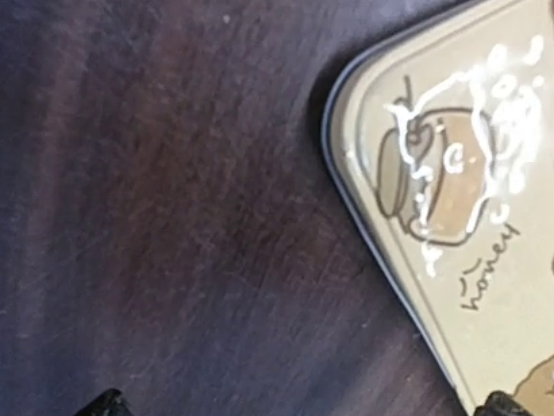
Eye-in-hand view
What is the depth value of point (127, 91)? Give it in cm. The depth of point (127, 91) is 9.3 centimeters.
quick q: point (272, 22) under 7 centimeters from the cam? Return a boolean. False
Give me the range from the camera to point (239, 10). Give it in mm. Point (239, 10) lies at roughly 89 millimeters from the camera.
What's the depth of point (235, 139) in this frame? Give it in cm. Relative to the camera, point (235, 139) sits at a depth of 9.9 centimeters.
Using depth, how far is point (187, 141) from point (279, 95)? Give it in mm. The distance from point (187, 141) to point (279, 95) is 22 millimeters.
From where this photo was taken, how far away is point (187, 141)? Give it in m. The camera sees point (187, 141) at a depth of 0.098 meters.
